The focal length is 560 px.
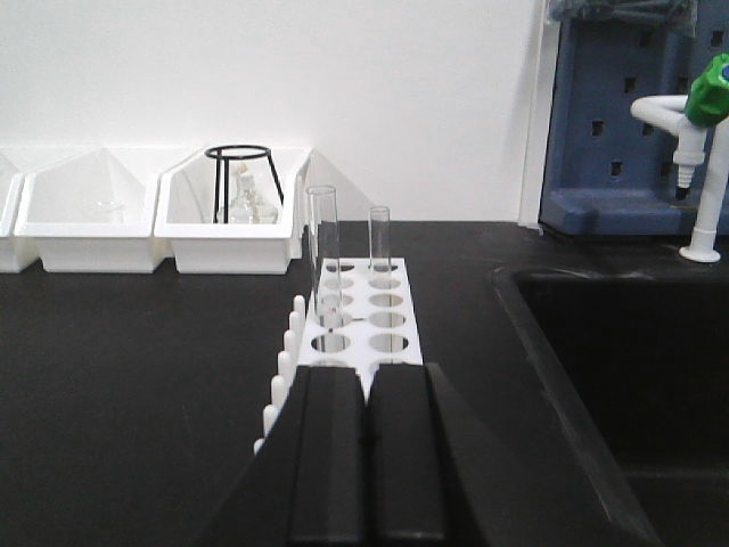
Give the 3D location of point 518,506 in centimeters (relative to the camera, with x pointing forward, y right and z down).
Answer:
(7.1, 1.9, 3.1)

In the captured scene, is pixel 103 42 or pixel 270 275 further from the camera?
pixel 103 42

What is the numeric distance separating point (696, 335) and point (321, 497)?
71.5 cm

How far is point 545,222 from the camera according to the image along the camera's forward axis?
2.654ft

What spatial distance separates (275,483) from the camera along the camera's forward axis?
0.260ft

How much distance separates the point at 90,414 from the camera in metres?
0.420

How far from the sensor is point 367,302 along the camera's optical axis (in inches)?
14.62

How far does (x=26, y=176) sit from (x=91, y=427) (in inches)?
15.16

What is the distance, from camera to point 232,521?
71 millimetres

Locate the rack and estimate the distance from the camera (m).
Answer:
(361, 299), 0.377 m

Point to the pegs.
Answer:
[281, 365]

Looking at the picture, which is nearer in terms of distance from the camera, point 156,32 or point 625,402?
point 625,402

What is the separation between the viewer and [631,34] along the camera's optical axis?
73.1 centimetres

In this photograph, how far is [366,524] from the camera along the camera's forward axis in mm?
73

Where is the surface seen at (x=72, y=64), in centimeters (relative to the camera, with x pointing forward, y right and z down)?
(79.5, -40.6, -26.8)

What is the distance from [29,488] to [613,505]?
0.353m

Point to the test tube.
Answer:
(321, 244)

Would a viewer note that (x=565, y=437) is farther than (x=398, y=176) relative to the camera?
No

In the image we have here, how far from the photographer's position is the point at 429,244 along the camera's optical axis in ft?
2.492

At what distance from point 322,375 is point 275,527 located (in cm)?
4.0
